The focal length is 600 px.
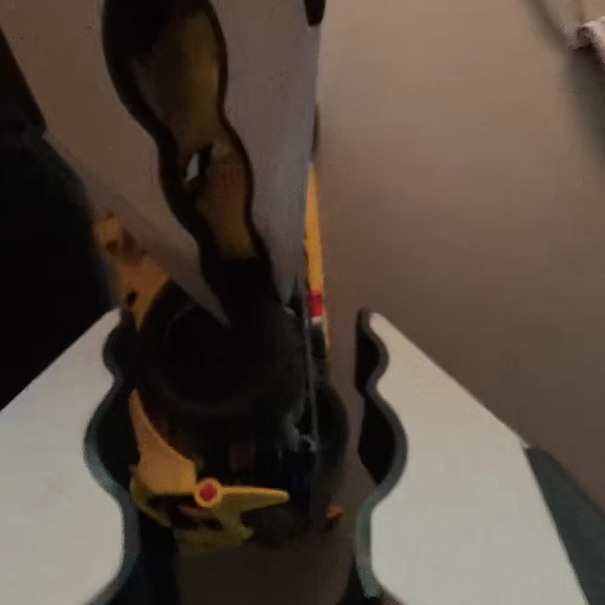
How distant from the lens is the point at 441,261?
295 millimetres

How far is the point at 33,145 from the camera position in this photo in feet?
1.06

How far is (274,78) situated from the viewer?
0.450 ft

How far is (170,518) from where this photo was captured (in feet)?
0.53

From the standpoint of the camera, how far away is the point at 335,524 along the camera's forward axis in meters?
0.25

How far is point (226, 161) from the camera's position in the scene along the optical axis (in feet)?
0.59
